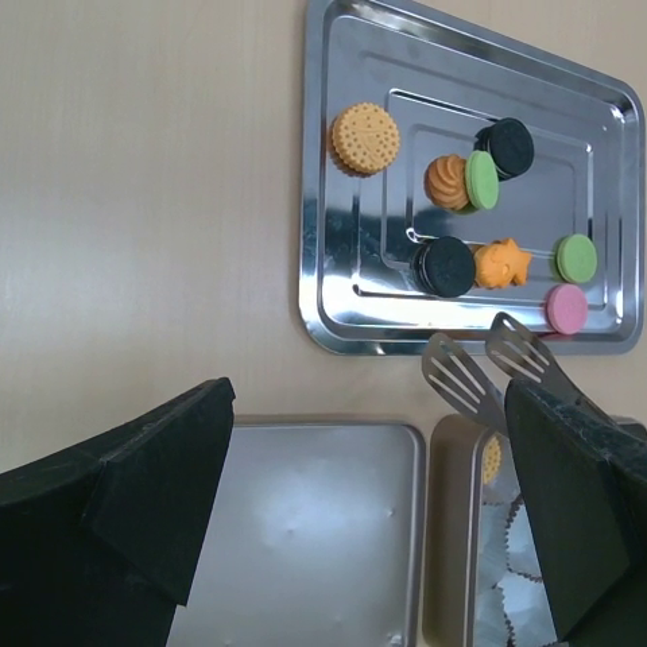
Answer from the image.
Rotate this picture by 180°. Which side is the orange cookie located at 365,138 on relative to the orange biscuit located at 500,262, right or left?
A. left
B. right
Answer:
B.
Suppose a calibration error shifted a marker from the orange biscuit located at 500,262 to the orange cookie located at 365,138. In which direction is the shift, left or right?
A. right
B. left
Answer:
B.
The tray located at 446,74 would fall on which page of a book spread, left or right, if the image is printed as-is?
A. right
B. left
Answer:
A.
